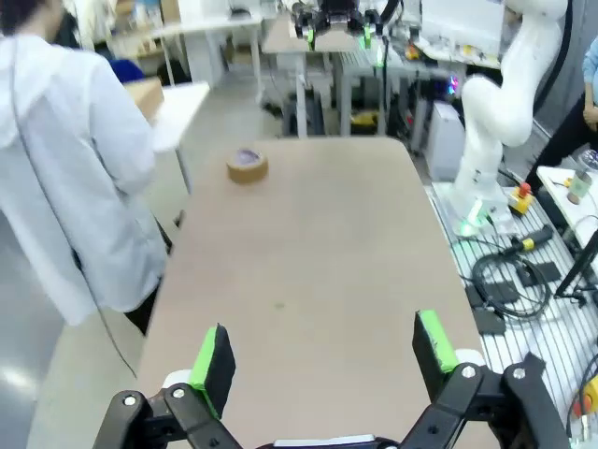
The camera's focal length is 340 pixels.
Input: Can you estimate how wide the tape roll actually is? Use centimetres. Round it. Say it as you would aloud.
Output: ten centimetres
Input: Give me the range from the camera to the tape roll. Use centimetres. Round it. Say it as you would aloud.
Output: eighty-three centimetres
